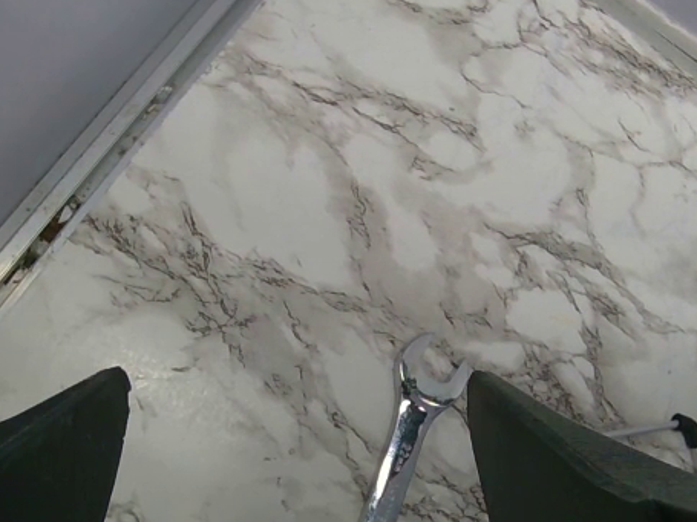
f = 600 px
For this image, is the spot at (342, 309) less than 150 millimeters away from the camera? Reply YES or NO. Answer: NO
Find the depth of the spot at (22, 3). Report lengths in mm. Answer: 277 millimeters
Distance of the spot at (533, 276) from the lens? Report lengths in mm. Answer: 393 millimeters
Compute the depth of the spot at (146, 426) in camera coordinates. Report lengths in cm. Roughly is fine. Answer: 30 centimeters
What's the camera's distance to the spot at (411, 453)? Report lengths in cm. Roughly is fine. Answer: 33 centimeters
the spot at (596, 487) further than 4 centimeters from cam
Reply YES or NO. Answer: YES
